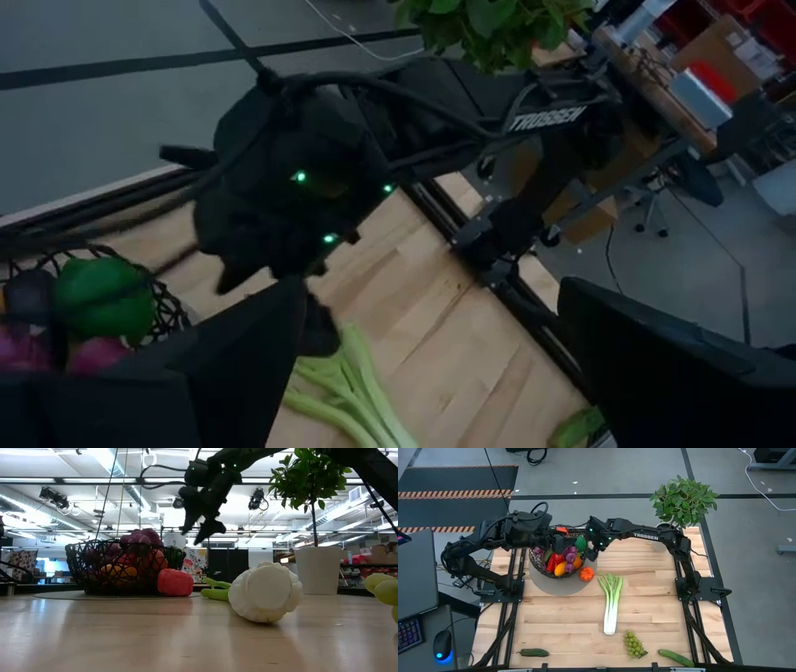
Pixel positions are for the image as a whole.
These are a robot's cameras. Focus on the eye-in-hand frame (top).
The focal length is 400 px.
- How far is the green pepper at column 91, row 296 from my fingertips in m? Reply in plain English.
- The gap between the jaw tips and the green pepper at column 91, row 296 is about 0.341 m.
